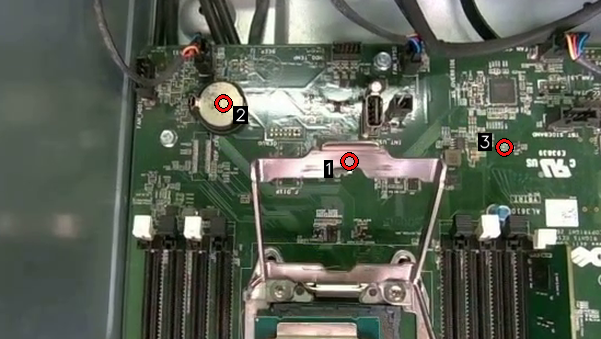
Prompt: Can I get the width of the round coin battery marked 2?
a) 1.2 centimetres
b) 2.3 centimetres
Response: b

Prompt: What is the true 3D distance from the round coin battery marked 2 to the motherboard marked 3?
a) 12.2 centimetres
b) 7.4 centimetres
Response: a

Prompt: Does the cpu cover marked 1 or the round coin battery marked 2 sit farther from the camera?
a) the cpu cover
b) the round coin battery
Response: b

